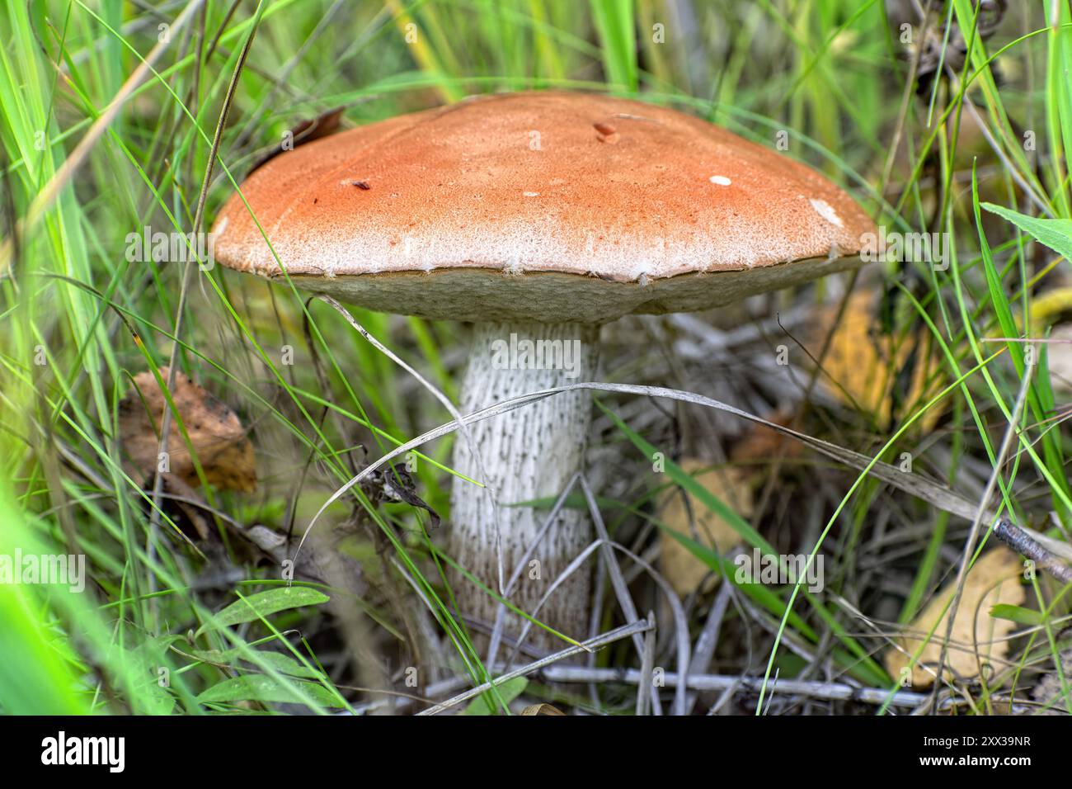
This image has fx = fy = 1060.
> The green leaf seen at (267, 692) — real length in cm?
Roughly 2.5 centimeters.
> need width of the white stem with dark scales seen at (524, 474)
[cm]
Probably around 2.9 centimeters.
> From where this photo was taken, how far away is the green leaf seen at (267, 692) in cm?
Somewhere near 19.1 centimeters.
